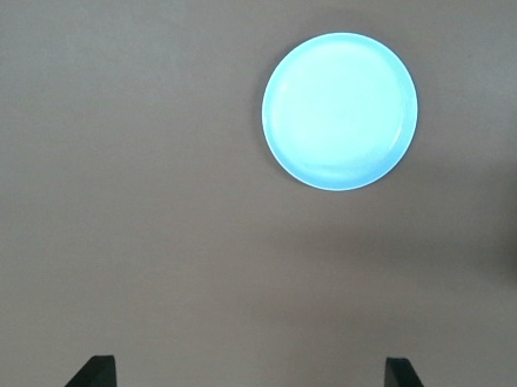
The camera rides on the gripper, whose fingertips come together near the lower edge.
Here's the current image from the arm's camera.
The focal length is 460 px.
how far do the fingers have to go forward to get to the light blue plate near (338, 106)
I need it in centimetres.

~40.5cm

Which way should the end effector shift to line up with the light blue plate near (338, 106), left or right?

Right

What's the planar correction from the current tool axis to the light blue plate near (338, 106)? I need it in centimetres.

8.3cm right; 15.6cm up

